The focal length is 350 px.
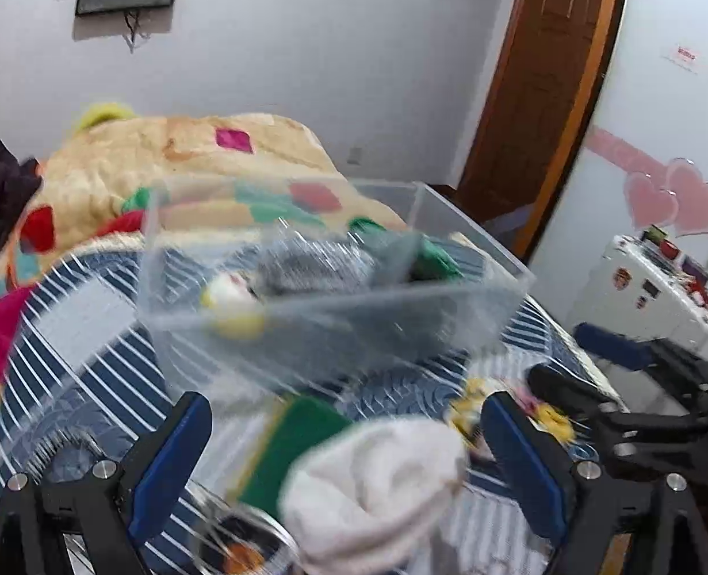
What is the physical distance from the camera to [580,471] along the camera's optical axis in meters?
0.062

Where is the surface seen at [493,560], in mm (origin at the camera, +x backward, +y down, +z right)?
(-135, 144, 75)

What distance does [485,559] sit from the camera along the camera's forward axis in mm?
136

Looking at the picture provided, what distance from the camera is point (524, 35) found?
156.0 centimetres

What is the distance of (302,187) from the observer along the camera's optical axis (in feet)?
0.971

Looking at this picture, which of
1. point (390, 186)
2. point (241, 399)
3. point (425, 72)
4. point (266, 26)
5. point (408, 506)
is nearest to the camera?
point (408, 506)

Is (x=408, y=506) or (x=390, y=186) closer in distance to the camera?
(x=408, y=506)

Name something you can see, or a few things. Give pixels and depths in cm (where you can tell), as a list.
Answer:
- white-yellow ball [232,304]
- wooden door [548,71]: 151.6 cm
- rolled white cloth [376,502]: 11.6 cm
- white appliance [646,284]: 60.3 cm
- clear plastic bin [324,302]
- green-and-yellow sponge [290,445]: 14.4 cm

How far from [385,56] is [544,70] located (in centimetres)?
93.2

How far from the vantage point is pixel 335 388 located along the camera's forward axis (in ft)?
0.703

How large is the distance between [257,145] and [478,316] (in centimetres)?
67.0

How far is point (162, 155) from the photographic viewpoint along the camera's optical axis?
1.943ft

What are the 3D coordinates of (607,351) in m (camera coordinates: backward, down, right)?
(-0.184, 0.039, 0.164)

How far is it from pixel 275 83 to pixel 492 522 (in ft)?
5.461

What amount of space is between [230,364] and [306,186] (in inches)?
7.15

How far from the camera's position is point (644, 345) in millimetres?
162

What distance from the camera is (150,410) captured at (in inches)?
6.57

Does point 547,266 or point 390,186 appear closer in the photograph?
point 390,186
